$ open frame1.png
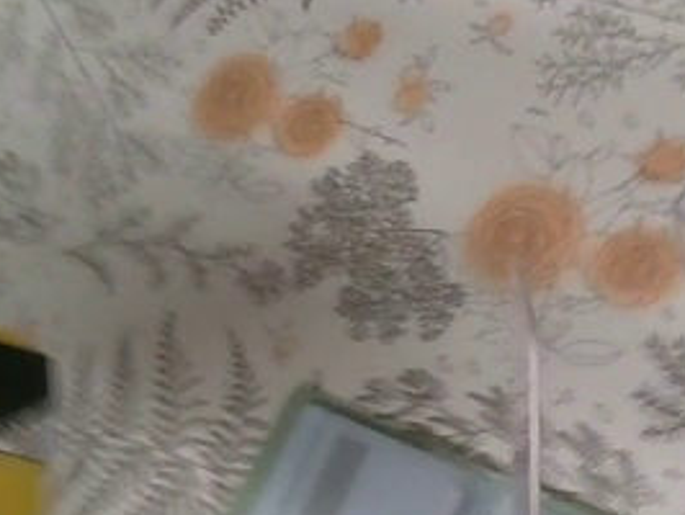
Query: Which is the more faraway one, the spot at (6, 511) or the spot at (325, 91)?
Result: The spot at (325, 91)
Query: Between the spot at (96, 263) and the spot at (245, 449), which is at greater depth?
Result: The spot at (96, 263)
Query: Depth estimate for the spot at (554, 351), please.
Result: Approx. 31.4 centimetres
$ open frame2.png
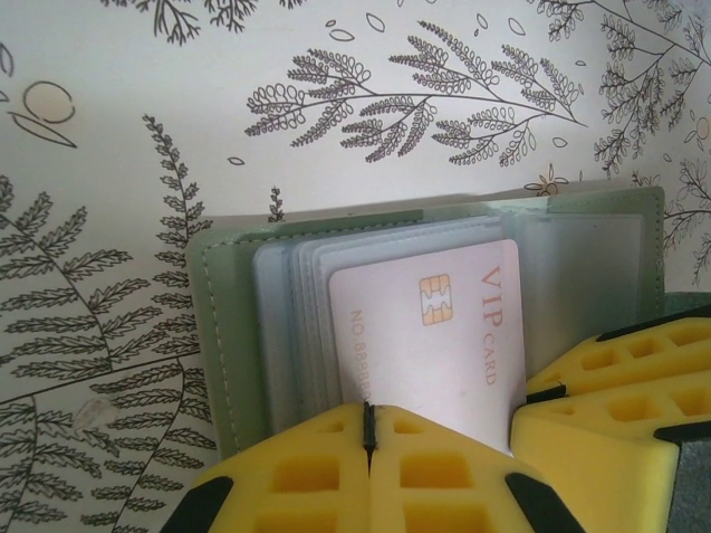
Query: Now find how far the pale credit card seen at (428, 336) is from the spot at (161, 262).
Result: Approx. 6.1 centimetres
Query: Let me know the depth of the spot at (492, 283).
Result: Approx. 11.1 centimetres
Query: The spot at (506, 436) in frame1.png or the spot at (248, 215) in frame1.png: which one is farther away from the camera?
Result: The spot at (248, 215) in frame1.png
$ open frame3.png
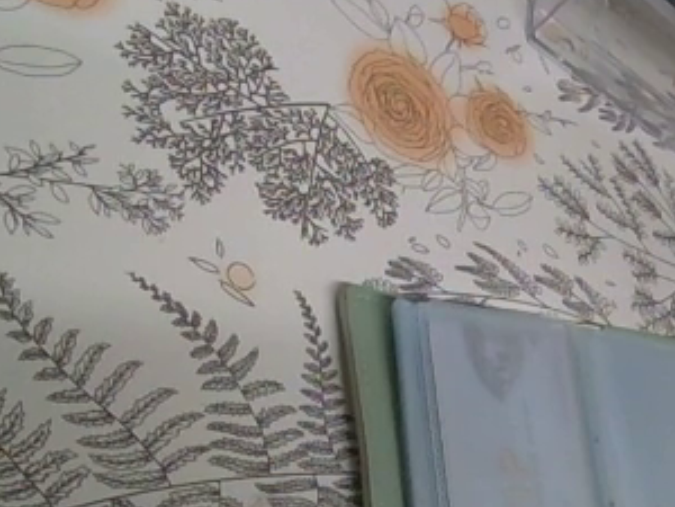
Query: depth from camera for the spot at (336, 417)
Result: Approx. 22.1 centimetres
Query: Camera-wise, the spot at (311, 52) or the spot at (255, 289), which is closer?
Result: The spot at (255, 289)
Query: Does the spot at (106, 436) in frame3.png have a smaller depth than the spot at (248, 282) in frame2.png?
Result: No
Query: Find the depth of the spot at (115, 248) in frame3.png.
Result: Approx. 21.0 centimetres
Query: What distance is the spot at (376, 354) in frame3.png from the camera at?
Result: Approx. 22.9 centimetres
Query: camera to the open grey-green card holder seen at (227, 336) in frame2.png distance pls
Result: Approx. 9.0 centimetres
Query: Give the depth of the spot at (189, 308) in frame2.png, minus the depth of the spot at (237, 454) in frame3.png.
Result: -11.2 centimetres
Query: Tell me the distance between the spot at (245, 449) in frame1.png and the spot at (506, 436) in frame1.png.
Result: Approx. 9.6 centimetres
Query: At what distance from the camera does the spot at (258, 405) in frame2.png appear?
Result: Approx. 9.3 centimetres
